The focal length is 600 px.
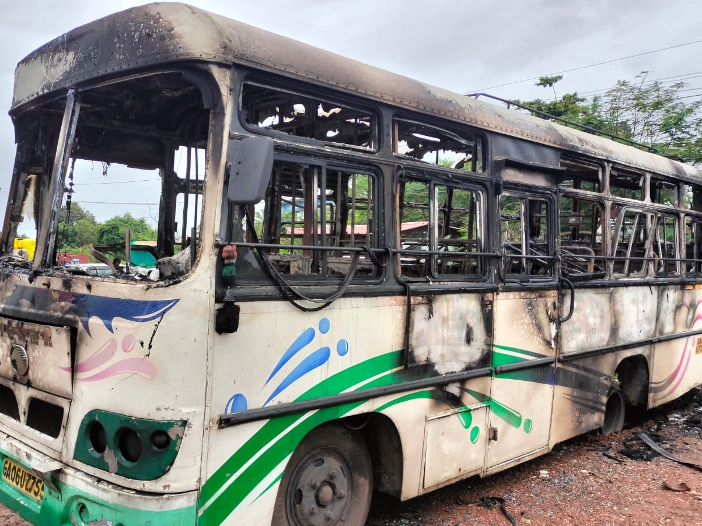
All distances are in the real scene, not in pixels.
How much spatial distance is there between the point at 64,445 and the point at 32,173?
6.57 feet

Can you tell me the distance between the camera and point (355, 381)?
3.46 metres

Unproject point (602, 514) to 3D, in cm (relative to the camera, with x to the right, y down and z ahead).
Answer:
(185, 186, 453)

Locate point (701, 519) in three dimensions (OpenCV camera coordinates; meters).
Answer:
(2.56, 1.88, 4.52)

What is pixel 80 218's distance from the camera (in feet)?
12.3

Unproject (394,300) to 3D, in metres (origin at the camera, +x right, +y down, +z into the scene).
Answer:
(0.26, 0.23, 3.70)

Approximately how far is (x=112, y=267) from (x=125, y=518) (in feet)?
4.69

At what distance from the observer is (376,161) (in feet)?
11.8

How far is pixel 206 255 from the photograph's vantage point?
275cm

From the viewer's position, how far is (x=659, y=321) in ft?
22.0

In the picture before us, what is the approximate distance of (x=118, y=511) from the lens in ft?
8.65

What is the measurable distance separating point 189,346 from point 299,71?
1529mm

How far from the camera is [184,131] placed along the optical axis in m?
3.98

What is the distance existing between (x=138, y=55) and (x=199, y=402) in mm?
1696

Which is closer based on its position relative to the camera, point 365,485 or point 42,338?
point 42,338

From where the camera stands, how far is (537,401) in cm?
495

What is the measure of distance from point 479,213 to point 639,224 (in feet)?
9.44

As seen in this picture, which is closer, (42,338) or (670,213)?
(42,338)

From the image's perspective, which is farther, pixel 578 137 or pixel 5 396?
pixel 578 137

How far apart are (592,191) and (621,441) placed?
2703mm

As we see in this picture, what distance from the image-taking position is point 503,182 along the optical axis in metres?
4.57

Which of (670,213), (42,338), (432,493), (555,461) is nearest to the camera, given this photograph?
(42,338)

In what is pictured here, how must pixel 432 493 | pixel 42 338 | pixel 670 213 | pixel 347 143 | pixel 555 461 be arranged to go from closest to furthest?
pixel 42 338
pixel 347 143
pixel 432 493
pixel 555 461
pixel 670 213
